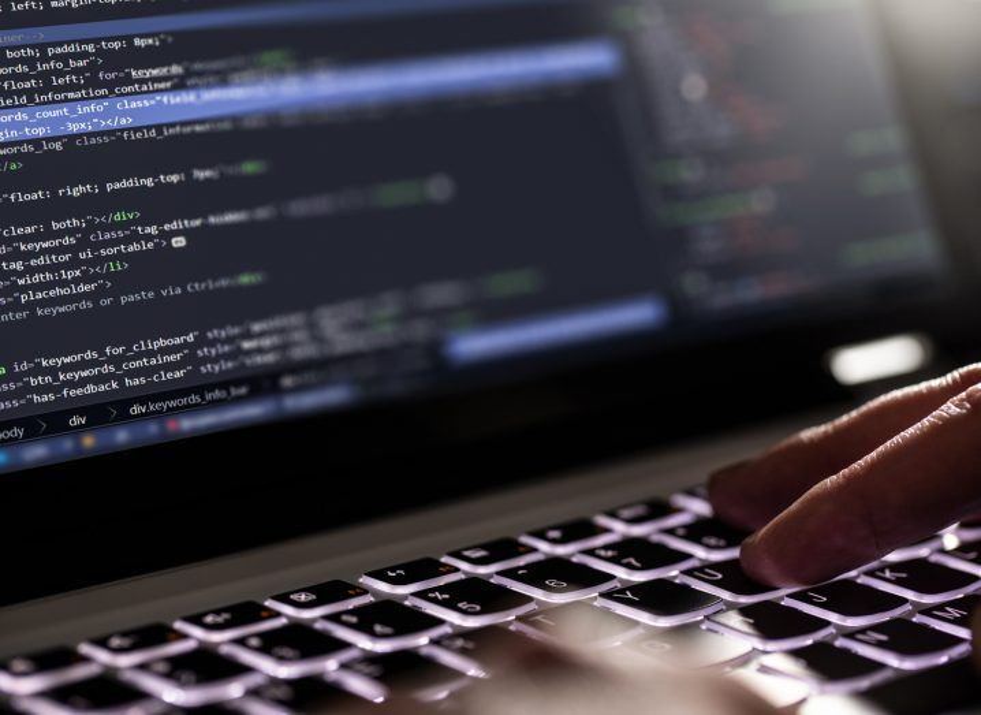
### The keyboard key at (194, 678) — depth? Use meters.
0.203m

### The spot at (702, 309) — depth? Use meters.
0.288m

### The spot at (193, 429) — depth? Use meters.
0.244m

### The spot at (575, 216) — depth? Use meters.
0.281m

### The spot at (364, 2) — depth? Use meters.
0.269m

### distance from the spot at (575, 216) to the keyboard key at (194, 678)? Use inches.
4.3in

